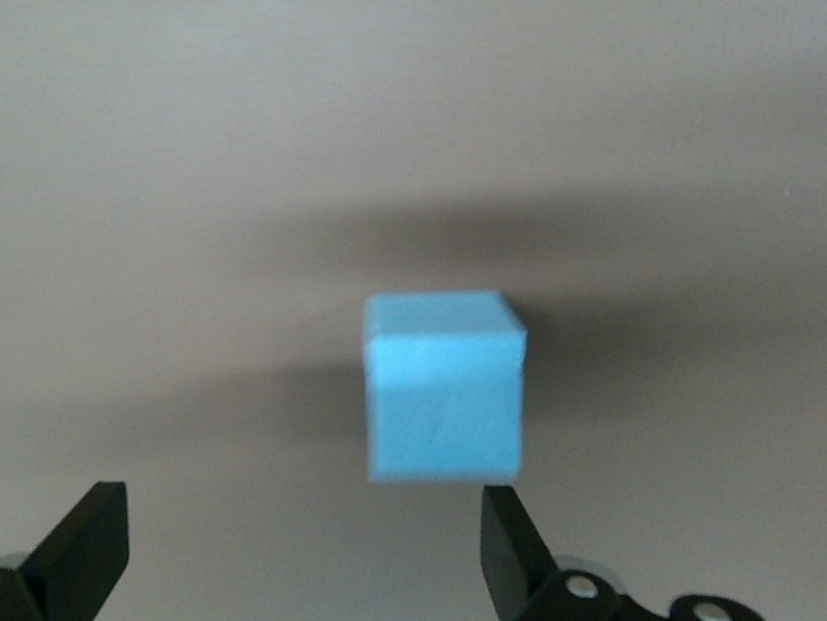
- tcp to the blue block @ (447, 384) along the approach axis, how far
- 6 centimeters.
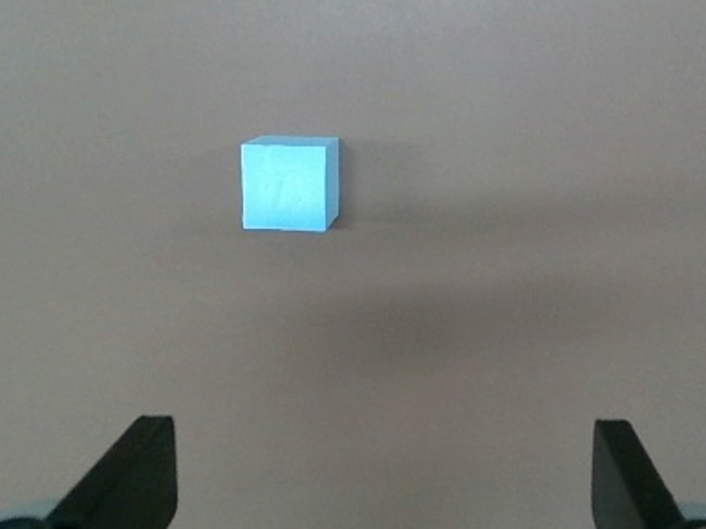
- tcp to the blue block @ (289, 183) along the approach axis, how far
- 33 centimeters.
